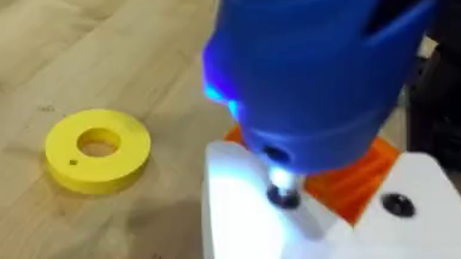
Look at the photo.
> More than 41 millimetres wide: is that true of the yellow disc? Return a boolean.
true
> Tell me the distance from the viewpoint to the yellow disc. Measure in millimetres. Roughly is fine. Tell me briefly.
It's about 345 millimetres away.
